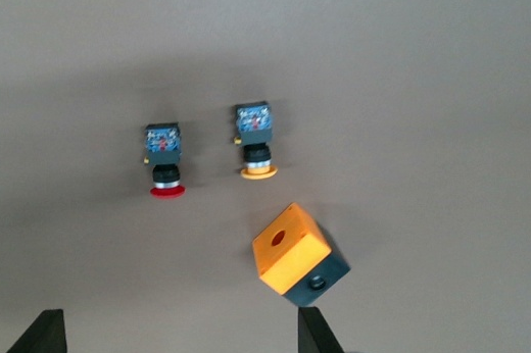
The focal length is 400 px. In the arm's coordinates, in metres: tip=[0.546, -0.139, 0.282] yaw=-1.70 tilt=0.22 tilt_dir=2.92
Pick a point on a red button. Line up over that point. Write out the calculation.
Red button: at (164, 161)
Going straight down, the gripper lands at: (199, 140)
Gap right in the image ≈ -0.035 m
Gap up in the image ≈ -0.016 m
Image right, in the arm's axes = (cos(yaw), sin(yaw)) = (cos(-1.70), sin(-1.70)) = (-0.129, -0.992)
Image up, in the arm's axes = (-sin(yaw), cos(yaw)) = (0.992, -0.129)
Move = gap right × image right + gap up × image up = -0.035 × (-0.129, -0.992) + (-0.016) × (0.992, -0.129) = (-0.011, 0.037) m
Goal = tip + move = (0.546, -0.139) + (-0.011, 0.037) = (0.535, -0.102) m
Distance to move = √((-0.011)² + 0.037²) = 0.039 m
Already lined up (within 0.02 m)? 0.039 ≥ 0.02, so no
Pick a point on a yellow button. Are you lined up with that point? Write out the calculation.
Yellow button: at (256, 144)
Going straight down, the gripper lands at: (199, 140)
Gap right in the image ≈ 0.060 m
Gap up in the image ≈ 0.001 m
Image right, in the arm's axes = (cos(yaw), sin(yaw)) = (cos(-1.70), sin(-1.70)) = (-0.129, -0.992)
Image up, in the arm's axes = (-sin(yaw), cos(yaw)) = (0.992, -0.129)
Move = gap right × image right + gap up × image up = 0.060 × (-0.129, -0.992) + 0.001 × (0.992, -0.129) = (-0.007, -0.060) m
Goal = tip + move = (0.546, -0.139) + (-0.007, -0.060) = (0.539, -0.199) m
Distance to move = √((-0.007)² + (-0.060)²) = 0.060 m
Lined up (within 0.02 m)? 0.060 ≥ 0.02, so no
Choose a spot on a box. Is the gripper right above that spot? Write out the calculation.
Box: at (291, 249)
Going straight down, the gripper lands at: (199, 140)
Gap right in the image ≈ 0.093 m
Gap up in the image ≈ -0.095 m
Image right, in the arm's axes = (cos(yaw), sin(yaw)) = (cos(-1.70), sin(-1.70)) = (-0.129, -0.992)
Image up, in the arm's axes = (-sin(yaw), cos(yaw)) = (0.992, -0.129)
Move = gap right × image right + gap up × image up = 0.093 × (-0.129, -0.992) + (-0.095) × (0.992, -0.129) = (-0.106, -0.080) m
Goal = tip + move = (0.546, -0.139) + (-0.106, -0.080) = (0.440, -0.219) m
Distance to move = √((-0.106)² + (-0.080)²) = 0.133 m
Lined up (within 0.02 m)? 0.133 ≥ 0.02, so no
